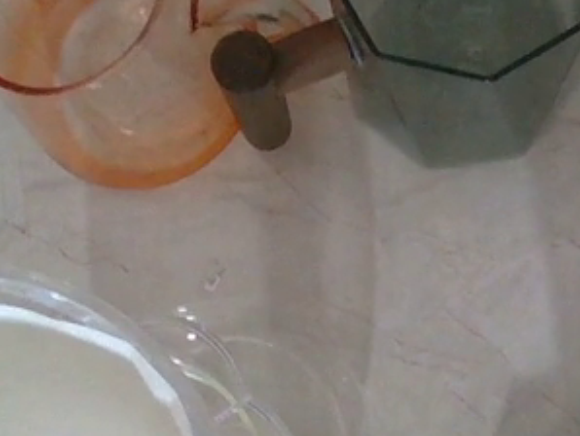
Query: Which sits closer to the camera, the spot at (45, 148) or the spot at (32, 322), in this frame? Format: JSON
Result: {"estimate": "spot at (32, 322)"}
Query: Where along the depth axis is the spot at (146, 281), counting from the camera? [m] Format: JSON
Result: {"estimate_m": 0.323}
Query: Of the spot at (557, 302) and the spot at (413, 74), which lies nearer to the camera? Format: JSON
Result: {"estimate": "spot at (413, 74)"}
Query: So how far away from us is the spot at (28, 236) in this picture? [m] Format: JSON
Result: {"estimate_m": 0.337}
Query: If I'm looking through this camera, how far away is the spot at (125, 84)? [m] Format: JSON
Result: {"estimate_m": 0.306}
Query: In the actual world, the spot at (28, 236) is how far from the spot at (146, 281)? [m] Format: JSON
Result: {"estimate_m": 0.058}
